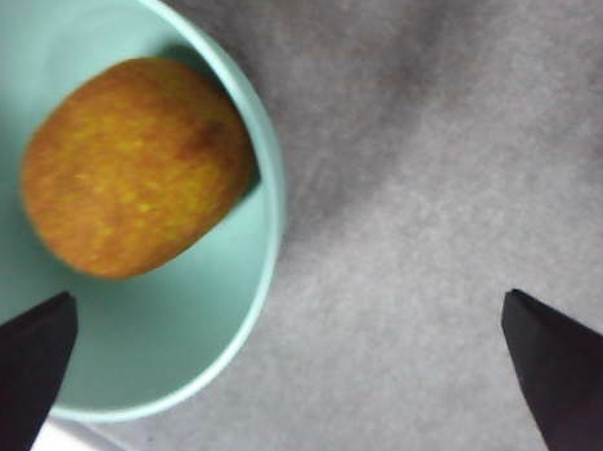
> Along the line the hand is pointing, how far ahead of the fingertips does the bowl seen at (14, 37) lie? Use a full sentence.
The approach depth from the fingertips to the bowl is about 2.7 inches.
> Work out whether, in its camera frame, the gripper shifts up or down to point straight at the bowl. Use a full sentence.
For pointing at the bowl, the required shift in the wrist image is up.
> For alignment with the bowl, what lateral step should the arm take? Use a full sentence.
Compared with the fingertips, the bowl sits off to the side by 3.2 inches to the left.
